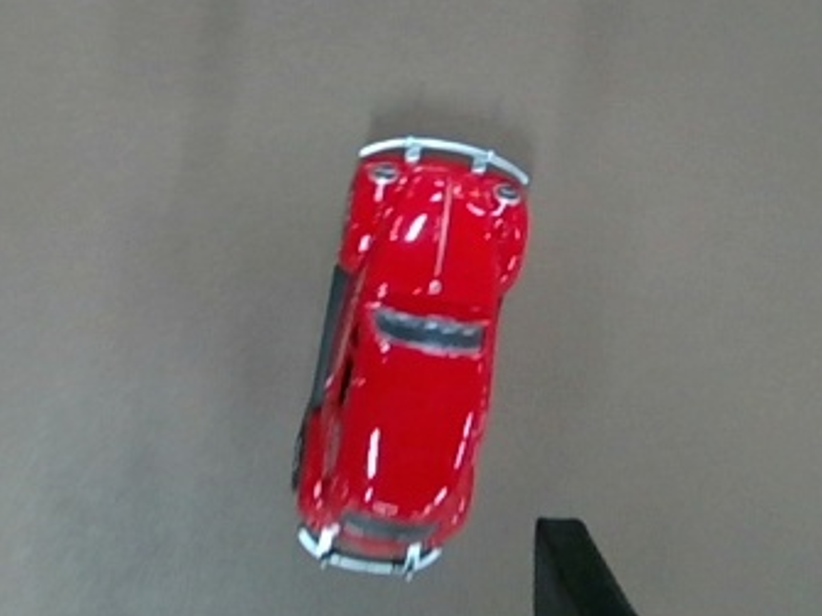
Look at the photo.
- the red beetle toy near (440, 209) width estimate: 0.05 m
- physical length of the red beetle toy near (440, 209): 0.12 m
